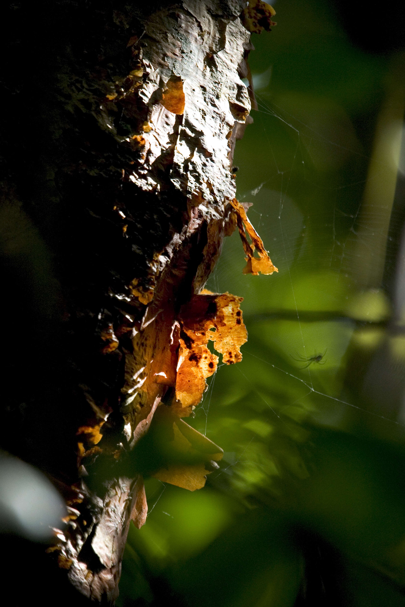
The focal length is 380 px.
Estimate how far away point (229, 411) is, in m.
0.266
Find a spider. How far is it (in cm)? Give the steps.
Position in the image: (311, 359)
Edges: (291, 357), (325, 360)
Size in pixels = √((325 - 291)² + (360 - 357)²) = 34 px
Physical size ≈ 2.4 cm
Depth = focal length × physical size / size in pixels = 380 × 2.4 / 34 = 26.8 cm
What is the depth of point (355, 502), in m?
0.217
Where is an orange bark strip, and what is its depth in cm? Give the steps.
Position in the image: (196, 339)
Edges: (179, 416), (225, 293)
Size in pixels = √((225 - 179)² + (416 - 293)²) = 131 px
Physical size ≈ 6.5 cm
Depth = focal length × physical size / size in pixels = 380 × 6.5 / 131 = 18.9 cm
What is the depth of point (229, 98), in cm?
18.5
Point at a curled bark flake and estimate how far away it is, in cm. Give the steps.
Position in the image: (255, 244)
Edges: (234, 198), (265, 274)
Size in pixels = √((265 - 234)² + (274 - 198)²) = 82 px
Physical size ≈ 4.6 cm
Depth = focal length × physical size / size in pixels = 380 × 4.6 / 82 = 21.3 cm
